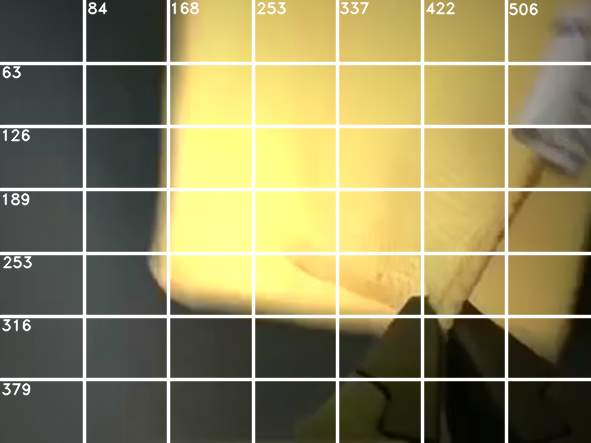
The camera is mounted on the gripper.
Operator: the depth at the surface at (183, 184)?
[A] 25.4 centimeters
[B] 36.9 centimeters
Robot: A
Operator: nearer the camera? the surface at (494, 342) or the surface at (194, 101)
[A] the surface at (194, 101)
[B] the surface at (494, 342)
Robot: B
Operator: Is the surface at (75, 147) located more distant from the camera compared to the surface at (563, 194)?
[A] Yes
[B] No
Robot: A
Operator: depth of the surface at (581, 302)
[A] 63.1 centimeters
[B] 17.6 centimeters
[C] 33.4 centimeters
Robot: B
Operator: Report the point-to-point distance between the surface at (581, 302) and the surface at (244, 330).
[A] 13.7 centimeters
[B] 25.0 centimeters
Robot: A
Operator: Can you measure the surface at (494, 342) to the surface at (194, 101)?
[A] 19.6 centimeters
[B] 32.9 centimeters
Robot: A
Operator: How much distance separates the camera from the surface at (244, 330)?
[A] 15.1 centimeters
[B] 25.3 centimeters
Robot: B
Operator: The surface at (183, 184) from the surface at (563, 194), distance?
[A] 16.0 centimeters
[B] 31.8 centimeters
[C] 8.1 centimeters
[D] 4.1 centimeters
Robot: A
